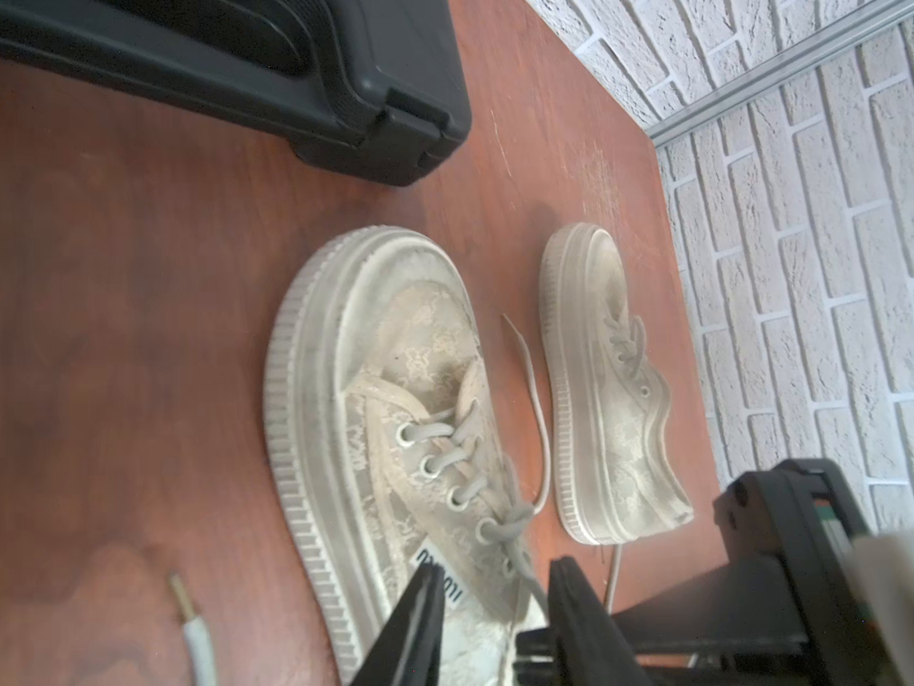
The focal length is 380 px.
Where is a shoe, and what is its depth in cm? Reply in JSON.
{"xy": [621, 498], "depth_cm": 26.9}
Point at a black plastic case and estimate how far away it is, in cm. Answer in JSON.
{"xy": [339, 75], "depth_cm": 14.9}
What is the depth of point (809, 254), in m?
0.61
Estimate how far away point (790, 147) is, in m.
0.62
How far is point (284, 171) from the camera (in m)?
0.18
